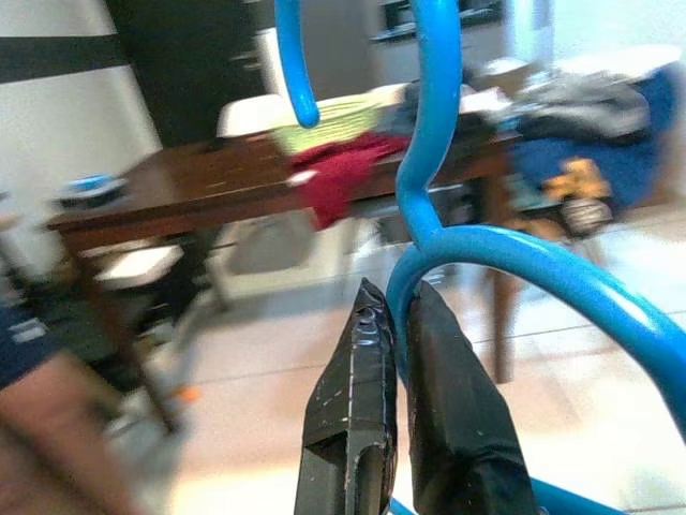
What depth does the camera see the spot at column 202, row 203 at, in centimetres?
The spot at column 202, row 203 is at a depth of 86.4cm.
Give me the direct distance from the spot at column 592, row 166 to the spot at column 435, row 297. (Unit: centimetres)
As the crow flies, the spot at column 592, row 166 to the spot at column 435, row 297 is 97.6cm.
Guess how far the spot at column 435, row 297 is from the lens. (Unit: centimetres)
The z-distance from the camera to the spot at column 435, row 297 is 9.8cm.
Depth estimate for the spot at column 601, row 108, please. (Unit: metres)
The depth of the spot at column 601, row 108 is 0.889m.
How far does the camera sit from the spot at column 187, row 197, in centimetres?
The spot at column 187, row 197 appears at a camera distance of 87.8cm.
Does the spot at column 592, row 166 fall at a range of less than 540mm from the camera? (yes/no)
no
